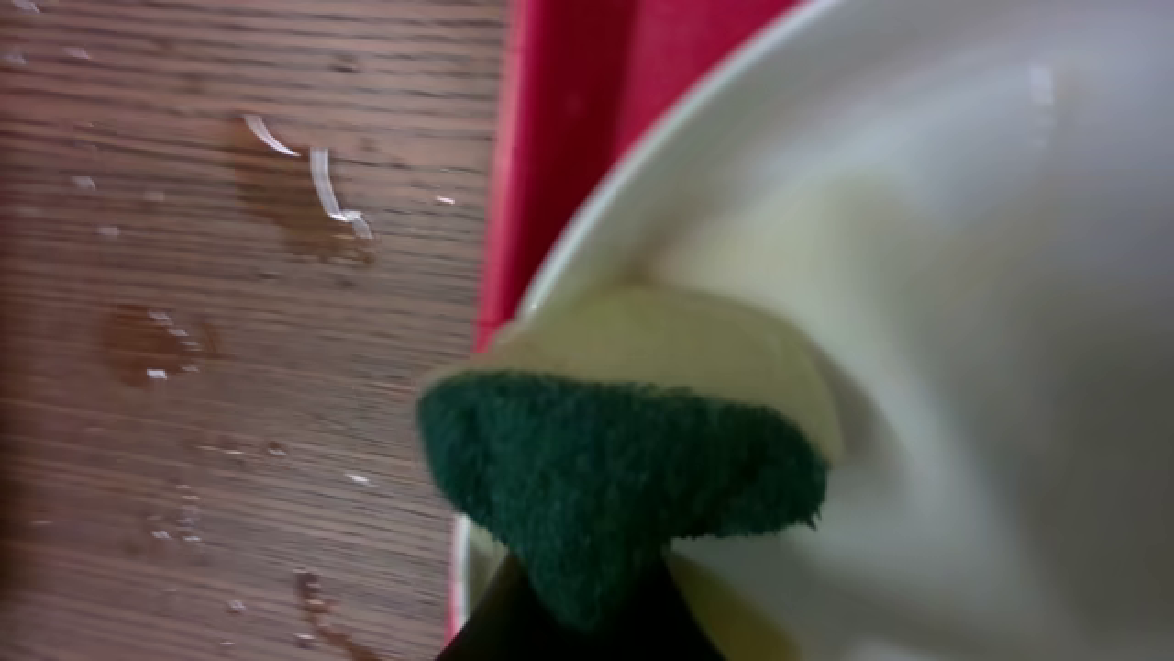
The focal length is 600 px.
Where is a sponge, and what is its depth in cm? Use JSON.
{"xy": [630, 434], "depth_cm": 6.4}
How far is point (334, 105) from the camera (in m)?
0.10
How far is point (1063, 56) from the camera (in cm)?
7.3
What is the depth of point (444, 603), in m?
0.12
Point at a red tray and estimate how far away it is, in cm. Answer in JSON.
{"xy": [606, 56], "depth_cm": 8.6}
